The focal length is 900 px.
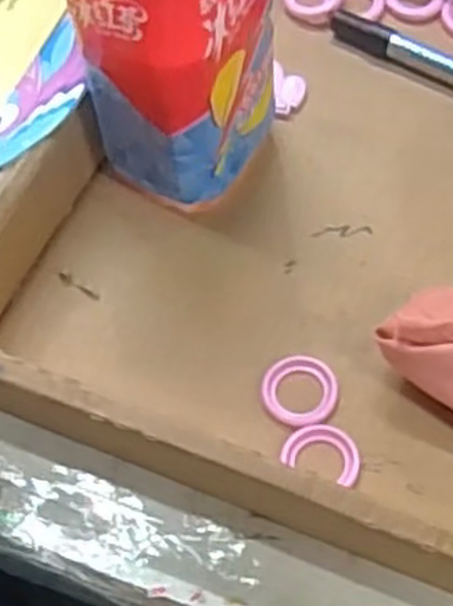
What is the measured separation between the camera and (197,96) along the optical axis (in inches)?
17.10

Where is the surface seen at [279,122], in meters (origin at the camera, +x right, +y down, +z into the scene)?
(0.032, -0.103, 0.533)

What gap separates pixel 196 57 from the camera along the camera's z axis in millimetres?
412

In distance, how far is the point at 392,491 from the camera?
0.414m

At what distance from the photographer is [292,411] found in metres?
0.437

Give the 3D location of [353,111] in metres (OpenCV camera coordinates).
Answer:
(0.075, -0.111, 0.532)

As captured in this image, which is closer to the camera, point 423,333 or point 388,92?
point 423,333

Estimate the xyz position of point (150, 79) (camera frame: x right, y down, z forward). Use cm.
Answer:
(-3.3, -10.0, 42.6)

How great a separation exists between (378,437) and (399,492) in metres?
0.030

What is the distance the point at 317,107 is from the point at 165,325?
6.49 inches

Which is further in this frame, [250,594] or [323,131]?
[323,131]

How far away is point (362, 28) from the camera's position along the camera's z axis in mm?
562

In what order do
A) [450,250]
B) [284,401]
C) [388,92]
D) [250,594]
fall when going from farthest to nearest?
[388,92] → [450,250] → [284,401] → [250,594]

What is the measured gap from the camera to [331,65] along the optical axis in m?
0.551

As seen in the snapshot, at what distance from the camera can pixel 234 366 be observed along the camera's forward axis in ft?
1.494

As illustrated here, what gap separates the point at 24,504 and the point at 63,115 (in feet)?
0.641

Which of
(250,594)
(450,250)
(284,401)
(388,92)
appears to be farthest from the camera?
(388,92)

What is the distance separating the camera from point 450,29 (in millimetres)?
559

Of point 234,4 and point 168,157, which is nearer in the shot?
point 234,4

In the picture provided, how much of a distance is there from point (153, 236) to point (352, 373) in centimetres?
13.6

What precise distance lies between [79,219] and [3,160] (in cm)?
5.2

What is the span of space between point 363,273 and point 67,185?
0.165m

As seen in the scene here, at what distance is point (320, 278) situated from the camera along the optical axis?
18.93 inches
